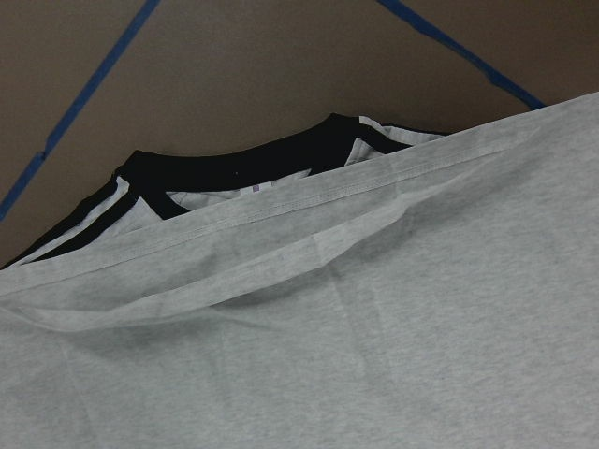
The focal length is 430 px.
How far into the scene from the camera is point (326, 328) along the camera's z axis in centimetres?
32.8

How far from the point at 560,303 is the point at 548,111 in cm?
13.8

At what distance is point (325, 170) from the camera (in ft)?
1.087

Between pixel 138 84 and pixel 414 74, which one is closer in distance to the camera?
pixel 414 74

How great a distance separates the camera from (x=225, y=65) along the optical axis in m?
0.345

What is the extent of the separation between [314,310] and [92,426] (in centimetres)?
20.6

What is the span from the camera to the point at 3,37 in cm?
37.0

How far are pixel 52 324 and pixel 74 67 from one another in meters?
0.214

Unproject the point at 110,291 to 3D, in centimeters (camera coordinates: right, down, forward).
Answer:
(-15.4, 5.5, 35.0)

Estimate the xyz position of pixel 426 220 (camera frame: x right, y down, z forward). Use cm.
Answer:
(9.4, -0.2, 32.4)

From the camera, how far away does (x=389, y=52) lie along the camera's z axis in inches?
12.96

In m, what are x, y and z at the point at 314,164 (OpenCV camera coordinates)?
(0.011, -0.045, 0.333)

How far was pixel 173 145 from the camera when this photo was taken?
13.72 inches

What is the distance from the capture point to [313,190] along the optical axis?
331 mm

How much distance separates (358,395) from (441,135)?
204mm

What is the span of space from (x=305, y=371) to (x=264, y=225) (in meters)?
0.116

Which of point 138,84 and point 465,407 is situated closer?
point 465,407

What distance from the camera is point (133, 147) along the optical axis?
13.89 inches

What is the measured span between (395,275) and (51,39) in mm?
342

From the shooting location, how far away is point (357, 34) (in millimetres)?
332

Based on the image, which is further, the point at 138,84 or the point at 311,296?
the point at 138,84
